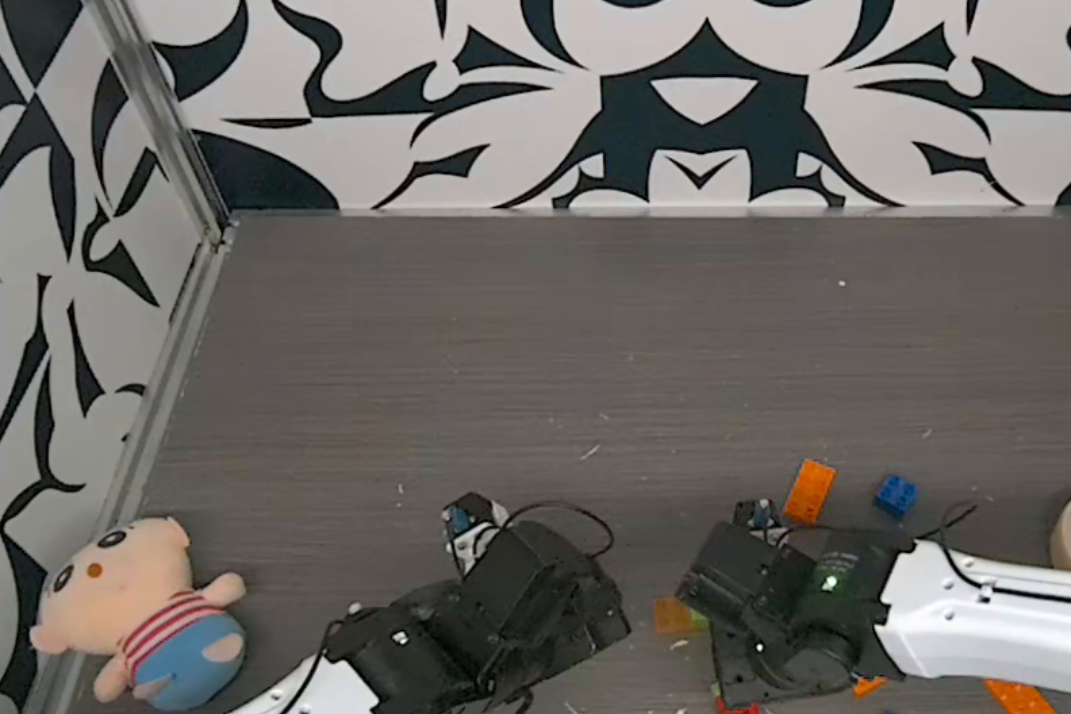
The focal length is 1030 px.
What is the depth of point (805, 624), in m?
0.596
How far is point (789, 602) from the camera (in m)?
0.647
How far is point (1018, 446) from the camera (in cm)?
103.3
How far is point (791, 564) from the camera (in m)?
0.660
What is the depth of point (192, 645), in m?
0.829
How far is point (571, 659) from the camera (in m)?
0.737
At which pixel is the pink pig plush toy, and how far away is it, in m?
(168, 637), 0.822 m
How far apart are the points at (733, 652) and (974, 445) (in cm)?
40.1
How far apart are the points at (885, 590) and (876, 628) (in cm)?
2.2
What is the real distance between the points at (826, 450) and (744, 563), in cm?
38.3
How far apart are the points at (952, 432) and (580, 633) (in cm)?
48.2
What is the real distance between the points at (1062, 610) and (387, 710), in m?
0.357
